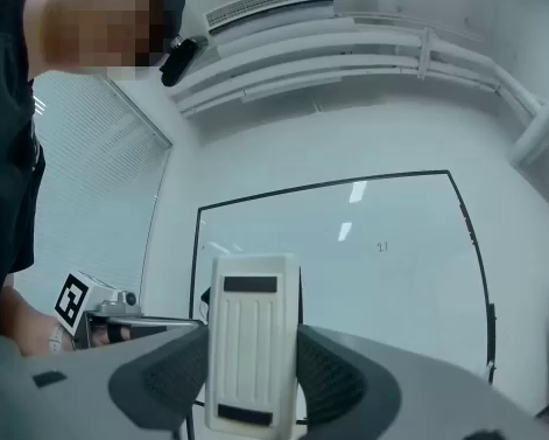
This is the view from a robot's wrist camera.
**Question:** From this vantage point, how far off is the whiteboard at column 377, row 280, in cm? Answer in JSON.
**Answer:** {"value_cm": 55.9}

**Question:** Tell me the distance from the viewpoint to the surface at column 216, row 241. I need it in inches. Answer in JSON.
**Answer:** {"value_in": 30.2}

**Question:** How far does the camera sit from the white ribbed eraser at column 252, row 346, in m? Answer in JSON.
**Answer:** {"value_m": 0.080}

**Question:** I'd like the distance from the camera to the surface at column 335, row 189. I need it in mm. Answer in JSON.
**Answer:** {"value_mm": 740}

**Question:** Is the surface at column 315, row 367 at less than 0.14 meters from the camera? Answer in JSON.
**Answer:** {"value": true}

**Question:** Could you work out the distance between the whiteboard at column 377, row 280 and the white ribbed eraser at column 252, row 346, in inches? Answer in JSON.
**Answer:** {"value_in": 24.5}

